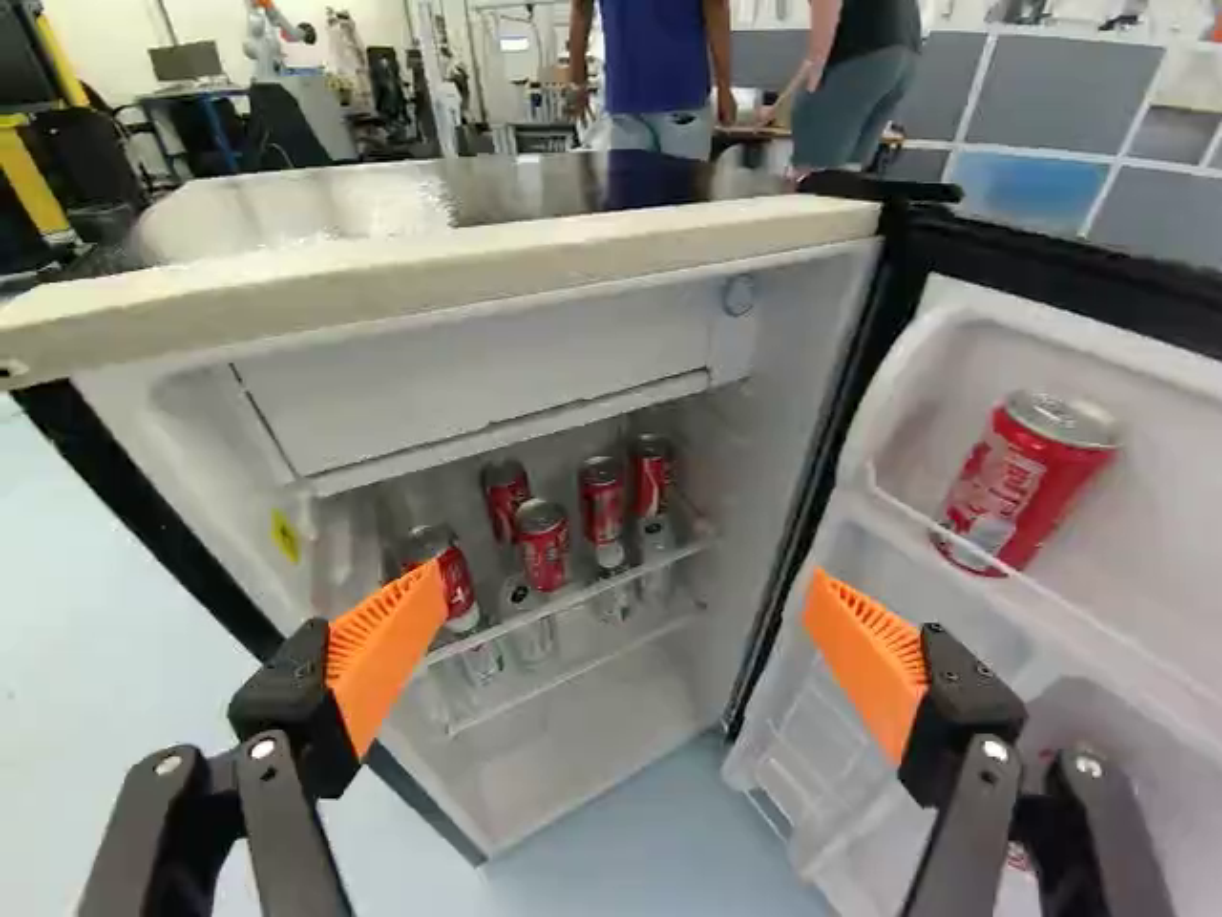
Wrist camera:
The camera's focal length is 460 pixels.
Edge to edge, how wide is the can seen at (543, 547) in centimeters? Reply in plain English.
Answer: The width across the can seen at (543, 547) works out to 5.5 cm.
What distance is the fridge seen at (480, 268) from the camera at in centimeters? Reply in plain English.
Answer: The fridge seen at (480, 268) appears at a camera distance of 20.3 cm.
Find the depth of the can seen at (543, 547). Use centimeters. Reply in plain English.
Answer: The can seen at (543, 547) sits 49.3 cm from the camera.
